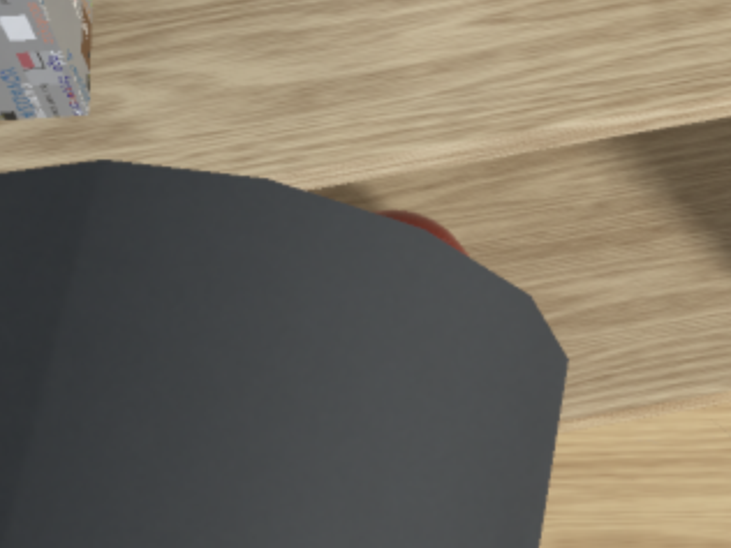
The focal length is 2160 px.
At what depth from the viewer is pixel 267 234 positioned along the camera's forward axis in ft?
0.95

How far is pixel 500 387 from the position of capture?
0.30 m

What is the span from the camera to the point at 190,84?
26.35 inches

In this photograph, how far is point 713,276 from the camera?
2.931 ft
